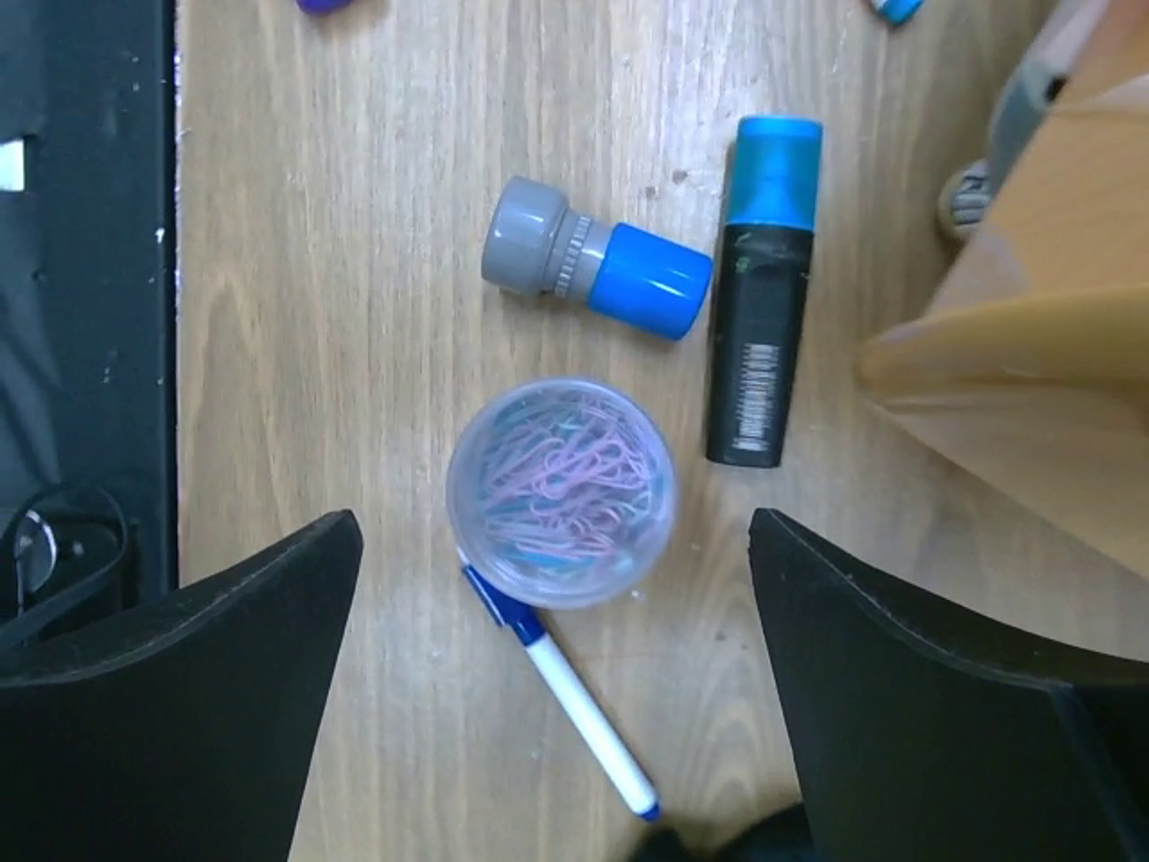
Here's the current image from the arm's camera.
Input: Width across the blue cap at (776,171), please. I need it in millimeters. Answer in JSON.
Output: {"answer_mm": 25}
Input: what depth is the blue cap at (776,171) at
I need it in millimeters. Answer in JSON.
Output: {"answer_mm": 208}
